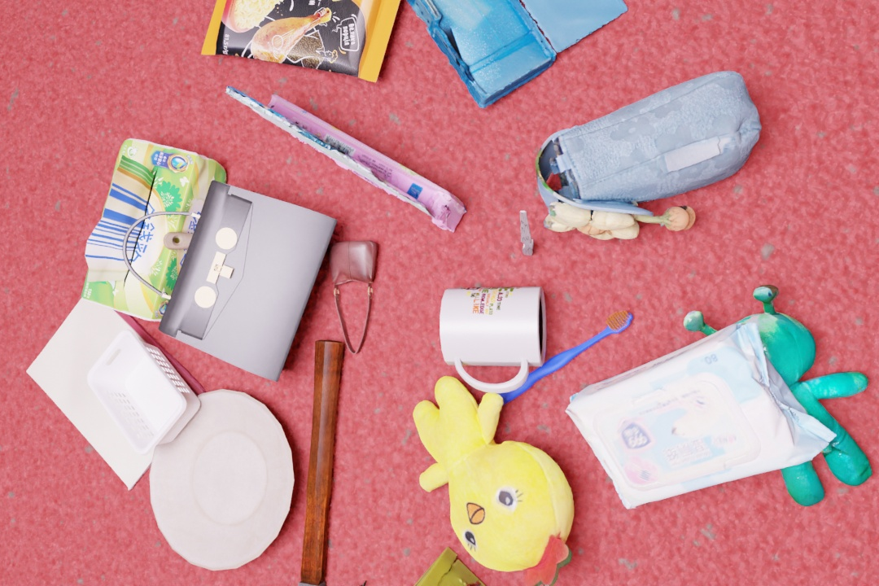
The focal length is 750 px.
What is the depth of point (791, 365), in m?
0.60
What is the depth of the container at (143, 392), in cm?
83.2
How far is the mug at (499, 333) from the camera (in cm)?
70.7
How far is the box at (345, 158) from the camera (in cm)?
73.5
